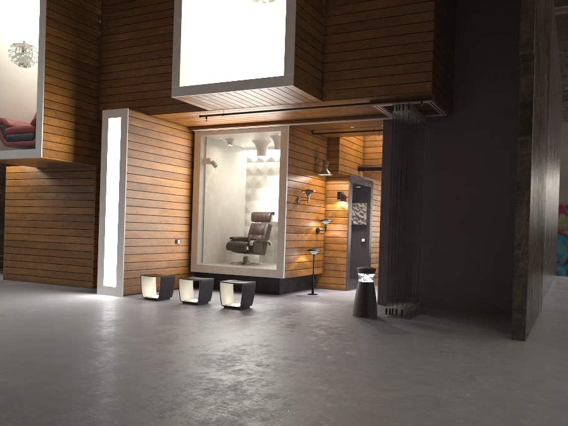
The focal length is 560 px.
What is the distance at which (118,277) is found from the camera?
9259mm

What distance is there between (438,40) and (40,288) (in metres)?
7.71

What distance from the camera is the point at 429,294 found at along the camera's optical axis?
875cm

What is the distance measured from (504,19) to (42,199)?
8720mm

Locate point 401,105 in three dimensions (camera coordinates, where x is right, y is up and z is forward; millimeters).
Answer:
(1734, 1582, 8276)

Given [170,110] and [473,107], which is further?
[170,110]

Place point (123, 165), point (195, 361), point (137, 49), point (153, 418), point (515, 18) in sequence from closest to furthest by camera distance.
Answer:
point (153, 418) < point (195, 361) < point (515, 18) < point (123, 165) < point (137, 49)

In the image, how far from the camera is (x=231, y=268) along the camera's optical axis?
406 inches

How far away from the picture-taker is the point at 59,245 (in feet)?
34.9

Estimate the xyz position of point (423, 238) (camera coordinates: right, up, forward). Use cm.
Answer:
(222, -41, 883)

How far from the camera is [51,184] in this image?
35.4ft

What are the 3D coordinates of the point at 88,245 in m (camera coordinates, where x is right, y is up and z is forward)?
(-3.54, -0.60, 10.27)

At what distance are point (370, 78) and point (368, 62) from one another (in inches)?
9.1

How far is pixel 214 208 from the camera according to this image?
11.2 metres

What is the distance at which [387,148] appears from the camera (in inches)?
361

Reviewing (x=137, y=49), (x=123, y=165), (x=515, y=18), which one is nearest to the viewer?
(x=515, y=18)

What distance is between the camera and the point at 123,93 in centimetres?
1001

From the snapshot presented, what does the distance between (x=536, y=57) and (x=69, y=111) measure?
7330mm

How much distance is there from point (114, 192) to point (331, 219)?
425 cm

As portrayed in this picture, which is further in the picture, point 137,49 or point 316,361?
point 137,49

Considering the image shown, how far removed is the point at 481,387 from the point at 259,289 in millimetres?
6280

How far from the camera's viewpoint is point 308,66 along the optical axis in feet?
25.6

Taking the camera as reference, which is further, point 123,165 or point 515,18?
point 123,165
